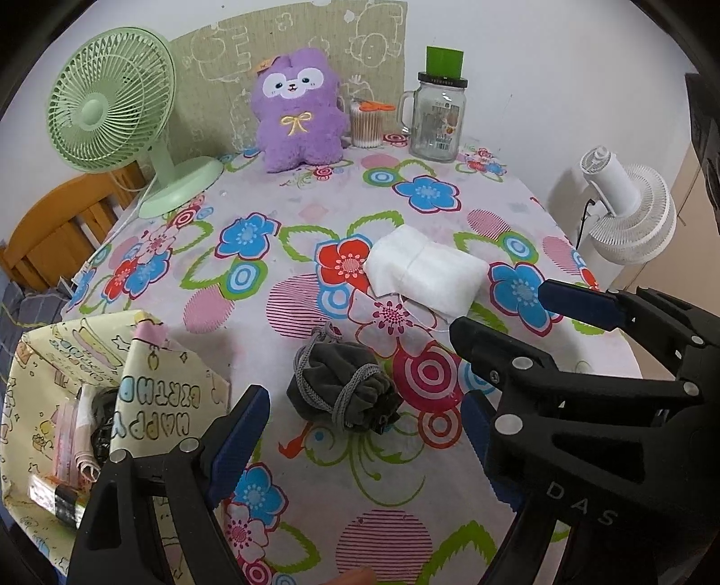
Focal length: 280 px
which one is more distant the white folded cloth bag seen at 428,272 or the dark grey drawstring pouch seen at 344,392 The white folded cloth bag.
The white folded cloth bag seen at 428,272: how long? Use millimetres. 88 millimetres.
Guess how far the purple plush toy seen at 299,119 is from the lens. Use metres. 0.31 metres.
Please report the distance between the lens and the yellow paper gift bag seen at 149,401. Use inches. 4 inches.
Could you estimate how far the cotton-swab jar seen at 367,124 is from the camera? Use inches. 14 inches.
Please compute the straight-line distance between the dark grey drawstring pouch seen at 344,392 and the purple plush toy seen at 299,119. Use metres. 0.36 metres.
